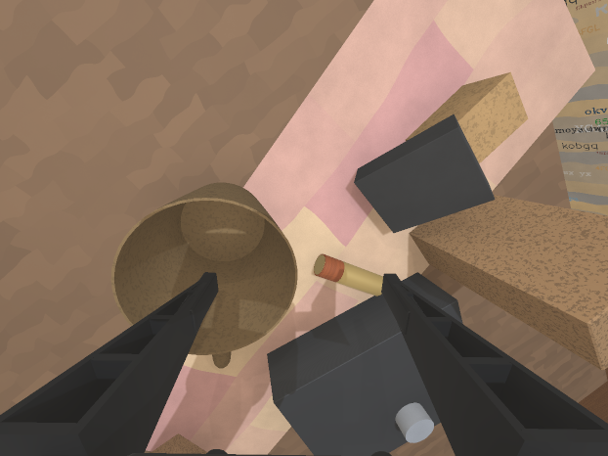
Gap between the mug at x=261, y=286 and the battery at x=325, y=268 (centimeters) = 5.5
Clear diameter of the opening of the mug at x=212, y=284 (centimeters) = 7.9
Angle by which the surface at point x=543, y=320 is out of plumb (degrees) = 0
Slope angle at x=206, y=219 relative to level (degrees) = 0
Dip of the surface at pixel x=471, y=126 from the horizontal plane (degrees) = 0
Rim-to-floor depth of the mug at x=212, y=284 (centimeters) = 9.6
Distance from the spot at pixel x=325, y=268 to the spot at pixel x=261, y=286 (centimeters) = 7.1
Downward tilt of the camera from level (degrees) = 67
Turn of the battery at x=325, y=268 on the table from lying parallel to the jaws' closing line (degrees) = 26
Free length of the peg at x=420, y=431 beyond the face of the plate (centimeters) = 1.6
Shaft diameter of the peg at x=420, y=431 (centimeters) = 3.1
